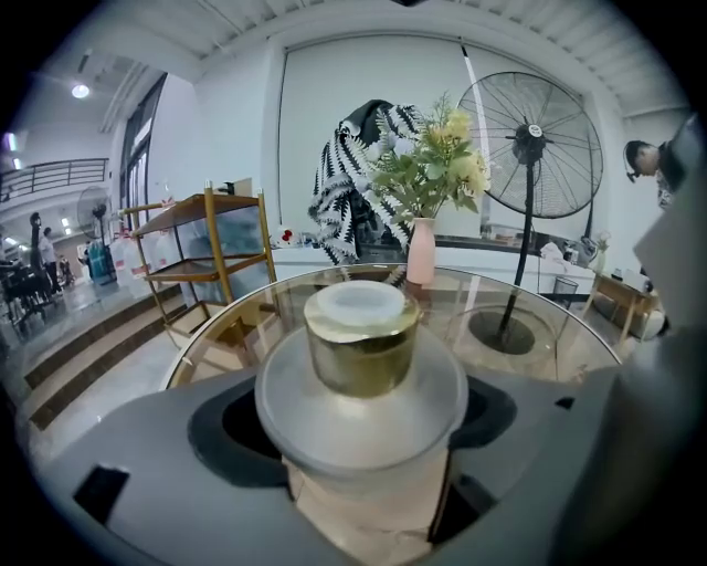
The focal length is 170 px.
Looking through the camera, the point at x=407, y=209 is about 0.324 m away.
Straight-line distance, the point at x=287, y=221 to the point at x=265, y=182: 0.372 m.
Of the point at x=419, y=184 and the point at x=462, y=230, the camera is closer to the point at x=419, y=184.
